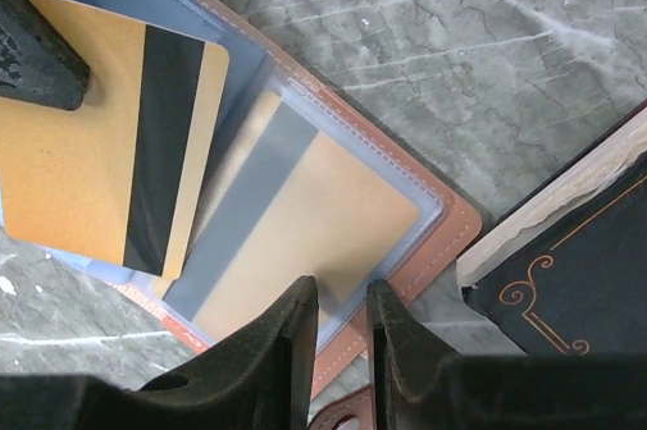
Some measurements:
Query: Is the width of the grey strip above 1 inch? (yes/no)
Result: No
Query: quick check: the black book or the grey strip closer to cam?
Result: The closer one is the black book.
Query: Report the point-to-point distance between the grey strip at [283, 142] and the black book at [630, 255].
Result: The distance is about 3.7 inches.
